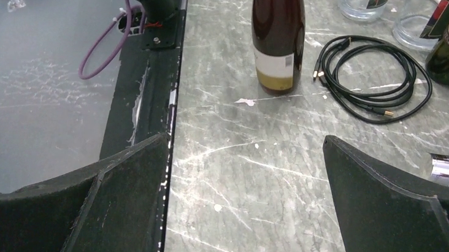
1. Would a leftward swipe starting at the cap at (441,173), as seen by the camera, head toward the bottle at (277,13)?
yes
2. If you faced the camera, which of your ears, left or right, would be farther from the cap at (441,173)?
right
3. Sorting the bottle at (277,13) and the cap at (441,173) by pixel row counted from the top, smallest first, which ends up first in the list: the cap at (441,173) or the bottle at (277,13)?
the bottle
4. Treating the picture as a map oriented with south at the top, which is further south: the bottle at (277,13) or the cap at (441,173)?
the bottle
